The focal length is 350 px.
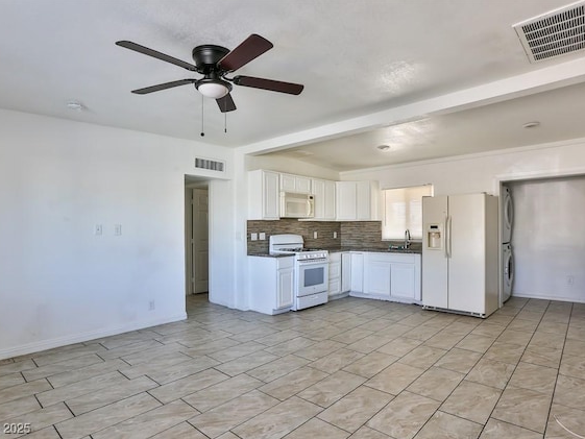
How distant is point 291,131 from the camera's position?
4510 millimetres

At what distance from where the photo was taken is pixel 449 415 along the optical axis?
236 cm

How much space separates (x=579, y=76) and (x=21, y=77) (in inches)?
169

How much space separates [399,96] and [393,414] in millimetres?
2630

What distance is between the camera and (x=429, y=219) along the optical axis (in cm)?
523

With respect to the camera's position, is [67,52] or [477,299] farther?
[477,299]

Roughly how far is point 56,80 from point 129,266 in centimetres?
230

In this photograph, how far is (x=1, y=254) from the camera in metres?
3.61

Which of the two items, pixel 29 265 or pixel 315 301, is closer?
pixel 29 265

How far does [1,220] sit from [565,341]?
6065mm

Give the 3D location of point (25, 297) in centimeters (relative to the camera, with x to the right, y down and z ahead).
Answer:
(-276, 81, 373)

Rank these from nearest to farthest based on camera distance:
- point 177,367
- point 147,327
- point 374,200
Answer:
1. point 177,367
2. point 147,327
3. point 374,200

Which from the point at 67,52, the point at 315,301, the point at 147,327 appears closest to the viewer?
the point at 67,52

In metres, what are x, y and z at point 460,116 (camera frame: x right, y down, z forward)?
(1.81, -1.11, 3.71)

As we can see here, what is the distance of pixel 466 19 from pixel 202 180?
15.1ft

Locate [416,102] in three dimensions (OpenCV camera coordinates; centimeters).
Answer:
(120, -113, 334)

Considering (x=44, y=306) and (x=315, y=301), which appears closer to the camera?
(x=44, y=306)

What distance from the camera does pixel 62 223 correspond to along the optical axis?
156 inches

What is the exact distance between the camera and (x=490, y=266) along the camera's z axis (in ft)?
16.1

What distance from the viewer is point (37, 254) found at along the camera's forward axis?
3.80 m

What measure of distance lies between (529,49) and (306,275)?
3.93 metres

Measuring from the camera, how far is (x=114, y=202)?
4.34 m

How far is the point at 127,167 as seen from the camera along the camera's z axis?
4456 millimetres
